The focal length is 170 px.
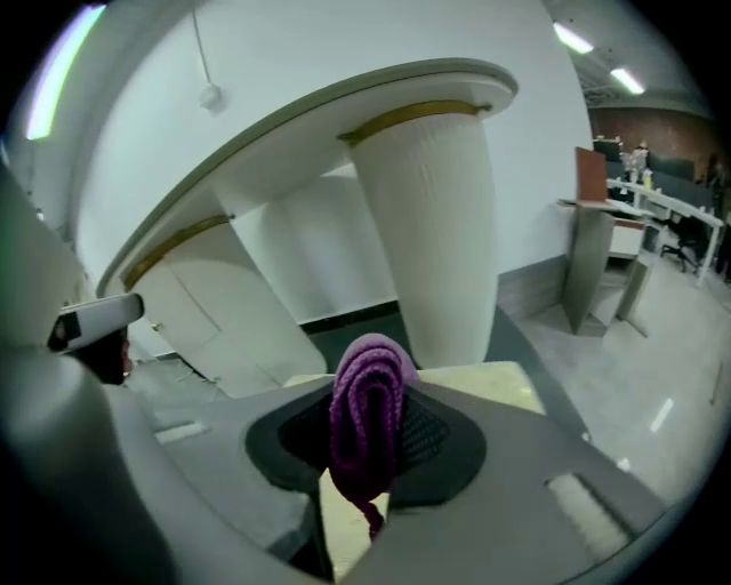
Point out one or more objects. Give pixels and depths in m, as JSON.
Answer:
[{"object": "folded cloth", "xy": [368, 425], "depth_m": 0.080}, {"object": "seat", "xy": [486, 384], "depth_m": 0.144}]

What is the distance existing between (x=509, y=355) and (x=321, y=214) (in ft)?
3.003

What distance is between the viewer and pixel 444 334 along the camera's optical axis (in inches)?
16.20

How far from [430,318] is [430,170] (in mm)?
315

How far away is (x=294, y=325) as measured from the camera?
24.63 inches

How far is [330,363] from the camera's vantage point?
77.8 cm

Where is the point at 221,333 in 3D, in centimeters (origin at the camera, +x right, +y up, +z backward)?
(-36.8, -10.7, -35.4)

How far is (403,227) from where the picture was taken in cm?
29.1

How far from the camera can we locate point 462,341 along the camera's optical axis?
414 mm

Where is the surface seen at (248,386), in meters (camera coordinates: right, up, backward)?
(-0.363, -0.296, -0.429)

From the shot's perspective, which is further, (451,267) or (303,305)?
(303,305)

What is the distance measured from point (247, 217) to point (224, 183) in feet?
1.800

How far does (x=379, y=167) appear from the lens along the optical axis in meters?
0.240

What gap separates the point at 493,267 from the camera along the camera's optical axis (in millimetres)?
317

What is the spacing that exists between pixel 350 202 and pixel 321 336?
717 millimetres

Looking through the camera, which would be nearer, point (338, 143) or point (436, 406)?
point (436, 406)

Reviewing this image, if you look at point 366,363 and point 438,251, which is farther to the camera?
point 438,251

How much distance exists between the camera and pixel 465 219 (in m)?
0.246
